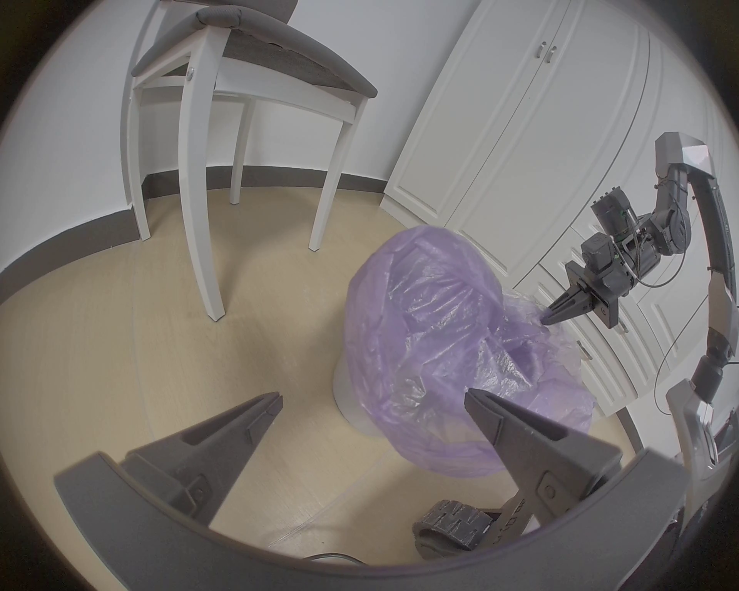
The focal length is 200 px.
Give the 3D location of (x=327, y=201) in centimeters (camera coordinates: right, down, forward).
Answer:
(-10.5, -23.9, 46.9)

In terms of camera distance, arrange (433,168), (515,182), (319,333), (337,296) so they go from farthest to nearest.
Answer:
(433,168) > (515,182) > (337,296) > (319,333)

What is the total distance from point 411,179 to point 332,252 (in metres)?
0.601

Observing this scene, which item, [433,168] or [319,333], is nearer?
[319,333]

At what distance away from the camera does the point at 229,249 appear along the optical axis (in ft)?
1.460

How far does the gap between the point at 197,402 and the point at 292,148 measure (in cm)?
94.8

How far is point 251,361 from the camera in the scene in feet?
0.984

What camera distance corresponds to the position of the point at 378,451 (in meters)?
0.274

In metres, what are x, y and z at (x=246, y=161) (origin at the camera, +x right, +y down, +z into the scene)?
(-0.489, -0.541, 0.624)

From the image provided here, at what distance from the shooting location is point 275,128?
1.960 feet

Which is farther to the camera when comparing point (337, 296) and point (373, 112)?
point (373, 112)

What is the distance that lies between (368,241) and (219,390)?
0.641m

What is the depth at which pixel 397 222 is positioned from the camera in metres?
0.993

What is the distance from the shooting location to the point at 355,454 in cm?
26.1

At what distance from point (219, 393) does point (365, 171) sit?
1237 millimetres

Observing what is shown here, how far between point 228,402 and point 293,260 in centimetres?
37.3

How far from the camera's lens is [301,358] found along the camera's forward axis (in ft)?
1.123

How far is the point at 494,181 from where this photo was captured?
627 mm

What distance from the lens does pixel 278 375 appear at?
0.304 metres

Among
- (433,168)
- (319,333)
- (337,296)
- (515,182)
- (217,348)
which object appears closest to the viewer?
(217,348)

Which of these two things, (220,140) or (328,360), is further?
(220,140)

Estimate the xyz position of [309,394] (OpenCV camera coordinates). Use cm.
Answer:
(-9.9, 16.4, 30.3)

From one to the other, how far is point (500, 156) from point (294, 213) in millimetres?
819
